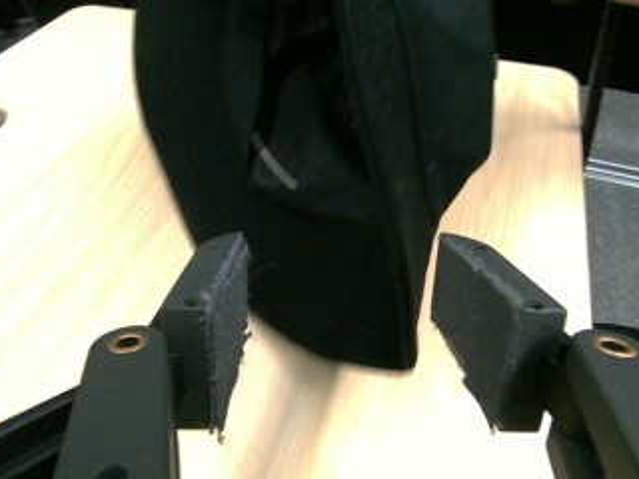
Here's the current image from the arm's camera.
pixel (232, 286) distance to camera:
8.6 cm
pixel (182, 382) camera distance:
7.4 cm
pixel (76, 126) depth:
37.6 cm
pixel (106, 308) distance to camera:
26.0 cm
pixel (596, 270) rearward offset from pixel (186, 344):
102.7 cm
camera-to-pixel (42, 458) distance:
5.7 cm
